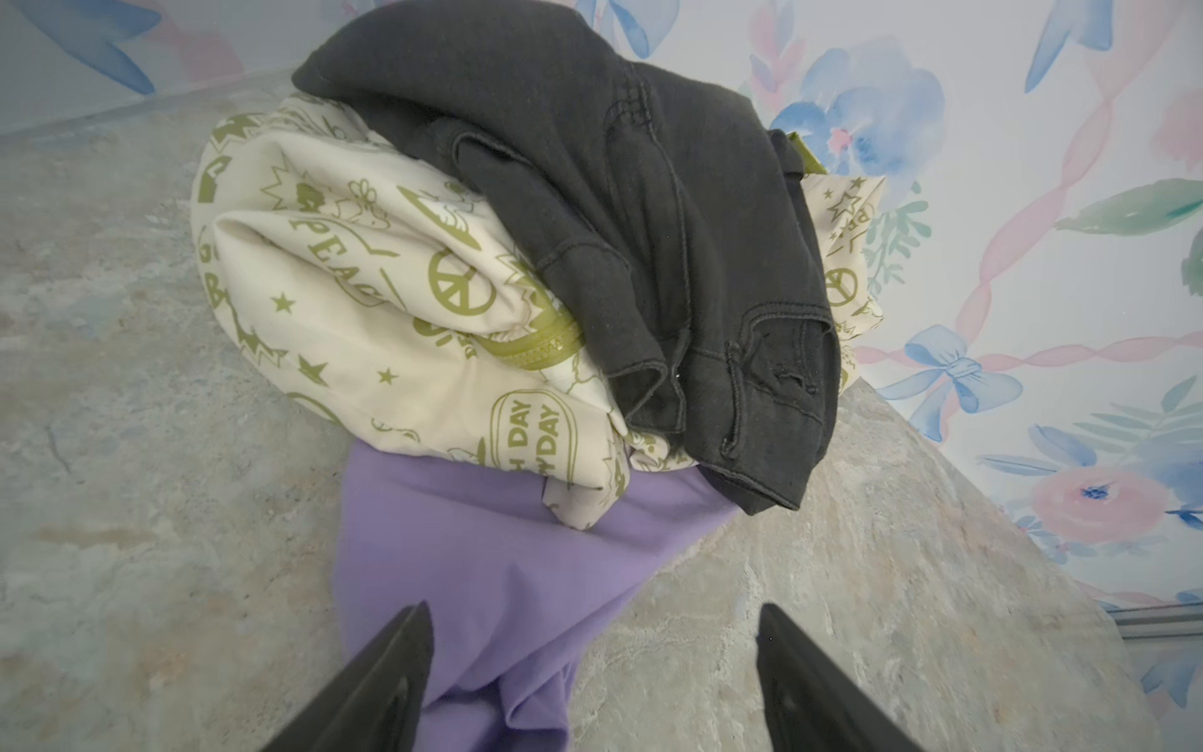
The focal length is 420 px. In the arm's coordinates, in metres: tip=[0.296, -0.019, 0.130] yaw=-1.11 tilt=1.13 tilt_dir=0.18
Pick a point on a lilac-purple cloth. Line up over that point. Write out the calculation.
Lilac-purple cloth: at (453, 536)
Spot straight below the gripper: (482, 650)
Error right in the image ≈ -0.015 m
Error up in the image ≈ 0.034 m
Image right, in the arm's axes = (cos(yaw), sin(yaw)) = (cos(-1.11), sin(-1.11)) = (0.445, -0.896)
Image up, in the arm's axes = (-sin(yaw), cos(yaw)) = (0.896, 0.445)
Move = error right × image right + error up × image up = -0.015 × (0.445, -0.896) + 0.034 × (0.896, 0.445) = (0.024, 0.029) m
Goal = tip + move = (0.296, -0.019) + (0.024, 0.029) = (0.320, 0.010) m
Distance to move = √(0.024² + 0.029²) = 0.038 m
Lined up before the move (within 0.02 m)? 0.038 ≥ 0.02, so no
